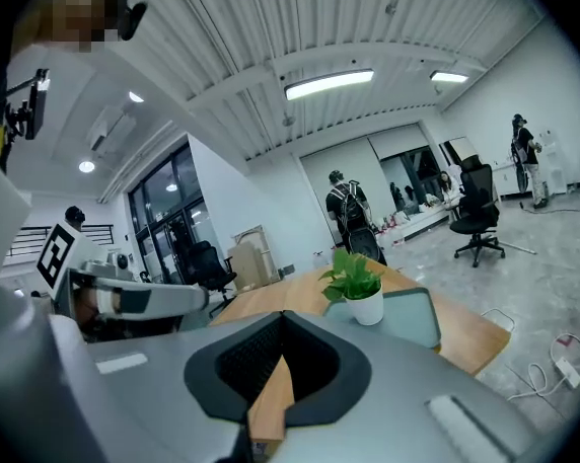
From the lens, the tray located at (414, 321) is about 0.29 metres away.
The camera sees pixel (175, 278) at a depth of 3.99 metres.
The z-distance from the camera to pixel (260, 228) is 3.31 metres.
